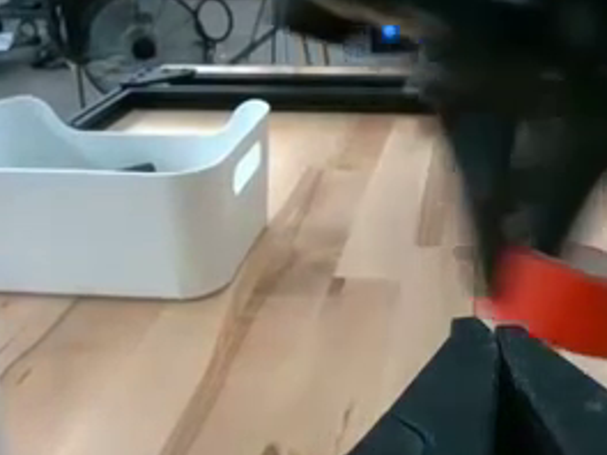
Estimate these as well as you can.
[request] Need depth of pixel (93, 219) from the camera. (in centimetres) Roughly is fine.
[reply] 45 centimetres.
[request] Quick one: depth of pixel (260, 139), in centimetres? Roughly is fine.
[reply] 51 centimetres.
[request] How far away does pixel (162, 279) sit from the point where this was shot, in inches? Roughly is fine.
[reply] 18 inches.
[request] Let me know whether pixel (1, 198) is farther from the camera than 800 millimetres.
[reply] No.
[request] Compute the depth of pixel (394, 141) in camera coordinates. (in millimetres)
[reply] 694 millimetres.
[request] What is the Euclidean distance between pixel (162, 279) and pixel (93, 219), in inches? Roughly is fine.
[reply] 2 inches.
